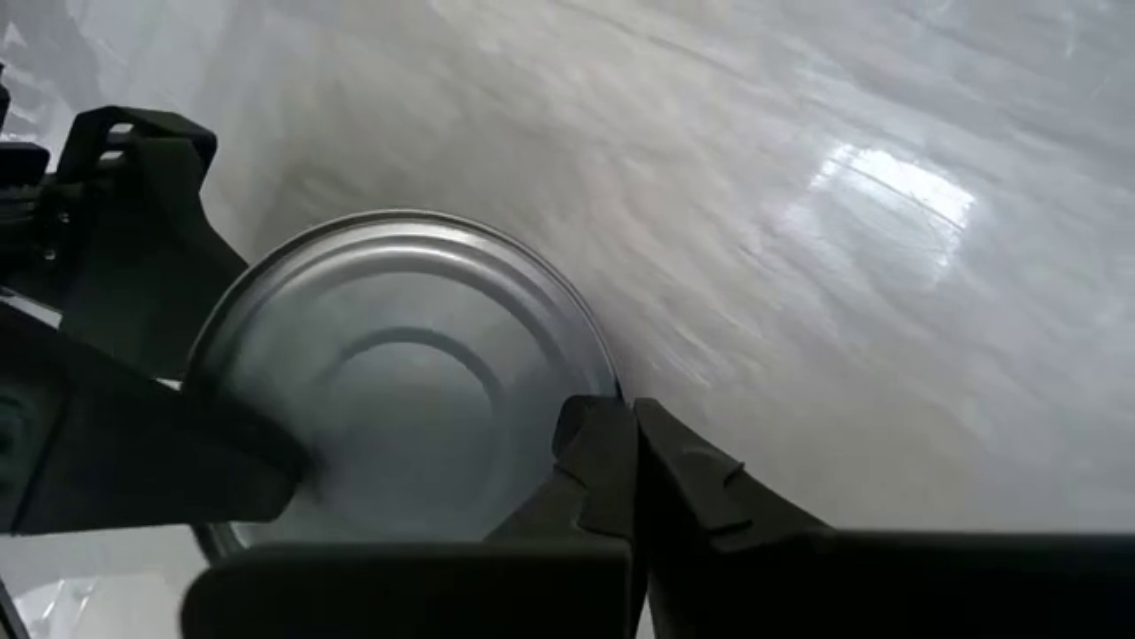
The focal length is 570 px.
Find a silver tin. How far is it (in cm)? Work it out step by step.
Location: (403, 336)
Opposite edges: (198, 389), (612, 365)
Span in pixels = √((612 − 198)² + (389 − 365)²) = 415 px
Real span ≈ 8.6 cm
Depth = focal length × real span / span in pixels = 570 × 8.6 / 415 = 11.8 cm
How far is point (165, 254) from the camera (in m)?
0.13
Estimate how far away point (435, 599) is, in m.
0.04
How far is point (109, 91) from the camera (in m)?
0.21
